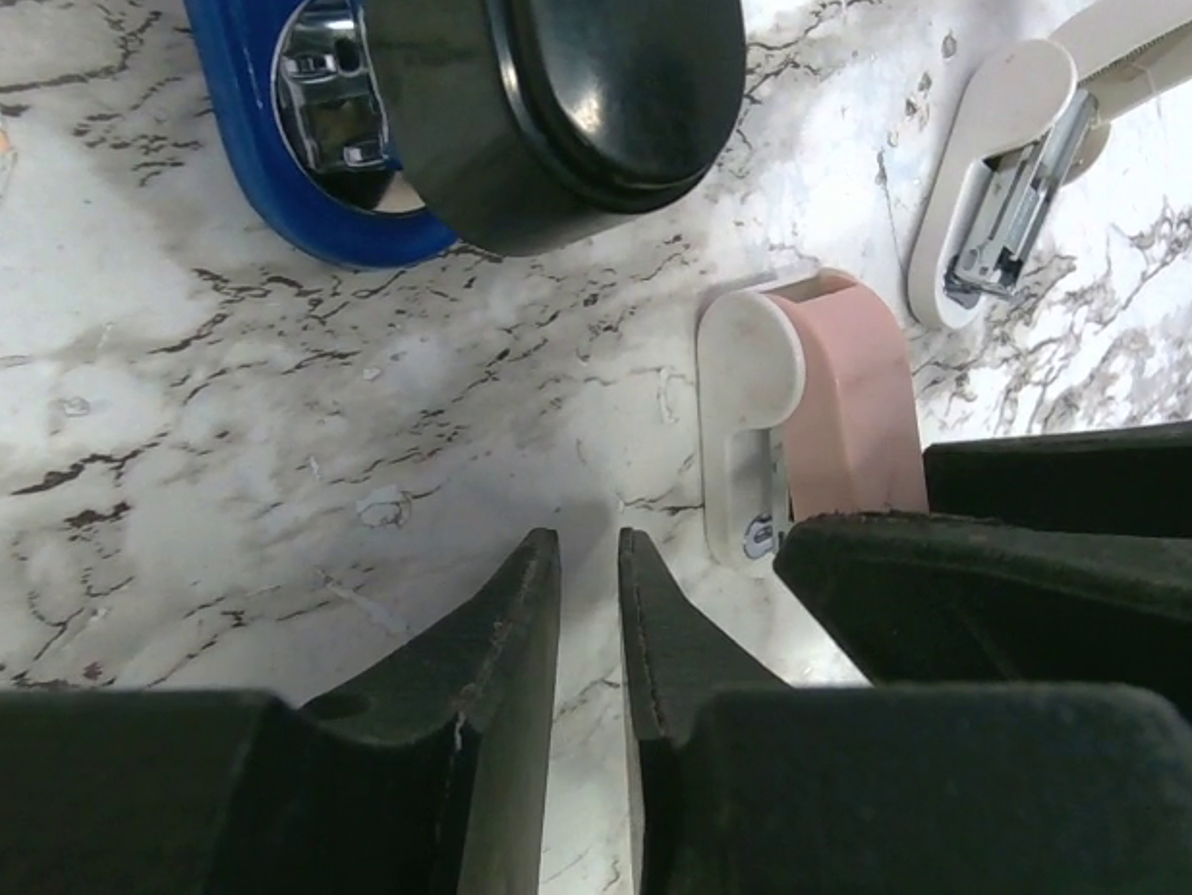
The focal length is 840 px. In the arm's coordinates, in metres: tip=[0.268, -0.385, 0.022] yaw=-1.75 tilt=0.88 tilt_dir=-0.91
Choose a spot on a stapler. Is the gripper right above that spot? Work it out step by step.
Stapler: at (810, 439)
Spot straight below the gripper: (561, 534)
Error right in the image ≈ 0.034 m
Error up in the image ≈ 0.018 m
Image right, in the arm's axes = (cos(yaw), sin(yaw)) = (cos(-1.75), sin(-1.75)) = (-0.178, -0.984)
Image up, in the arm's axes = (-sin(yaw), cos(yaw)) = (0.984, -0.178)
Move = error right × image right + error up × image up = 0.034 × (-0.178, -0.984) + 0.018 × (0.984, -0.178) = (0.012, -0.037) m
Target = tip + move = (0.268, -0.385) + (0.012, -0.037) = (0.280, -0.422) m
Distance to move = √(0.012² + (-0.037)²) = 0.039 m
Lined up (within 0.02 m)? 0.039 ≥ 0.02, so no
